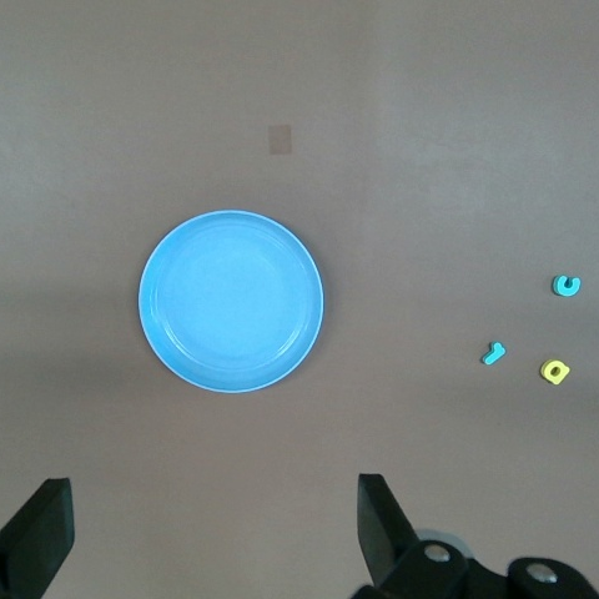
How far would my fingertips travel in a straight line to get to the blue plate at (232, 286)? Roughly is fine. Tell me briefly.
approx 38 cm

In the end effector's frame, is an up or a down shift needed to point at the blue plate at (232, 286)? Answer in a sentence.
Move the gripper up.

